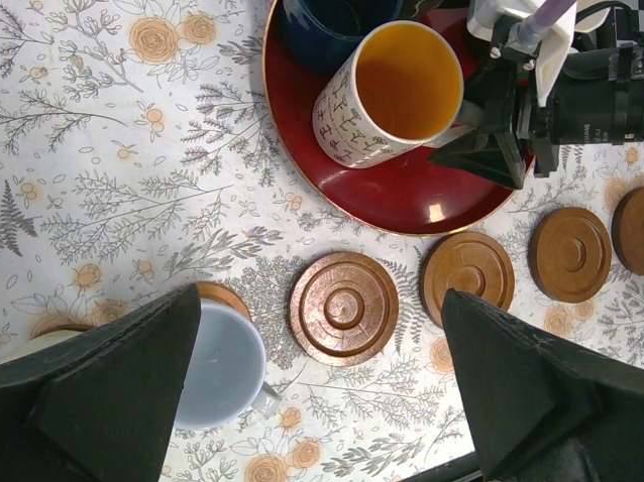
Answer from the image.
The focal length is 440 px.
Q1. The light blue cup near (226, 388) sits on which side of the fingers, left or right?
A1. Left.

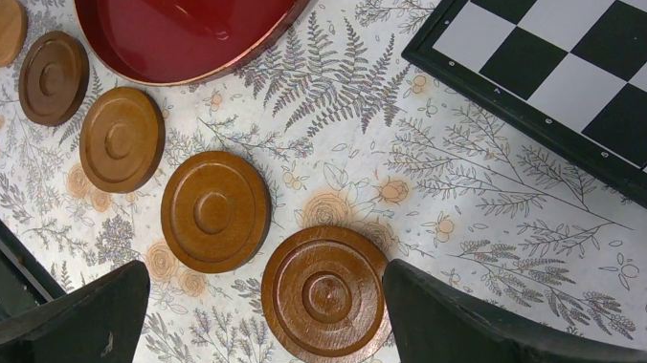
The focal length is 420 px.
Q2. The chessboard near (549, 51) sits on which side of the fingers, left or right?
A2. Right.

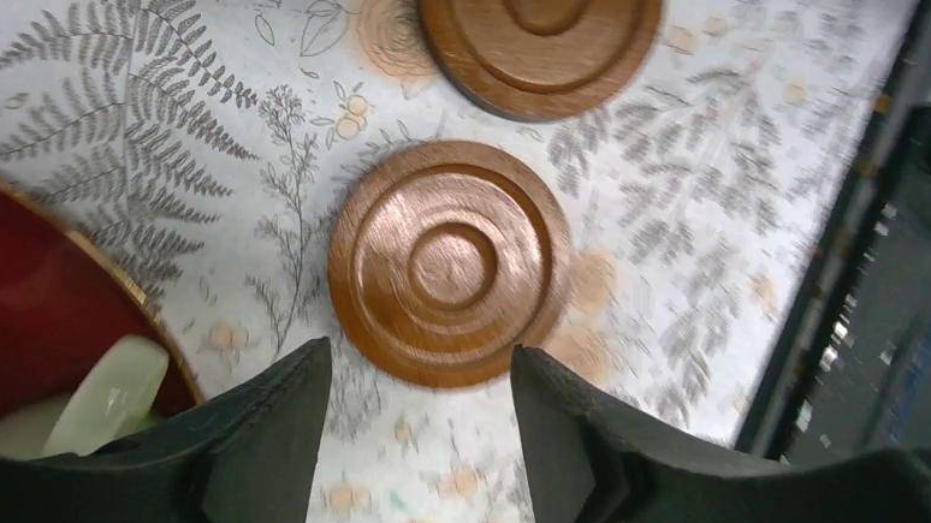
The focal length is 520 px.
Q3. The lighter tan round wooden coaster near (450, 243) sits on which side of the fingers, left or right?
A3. Right.

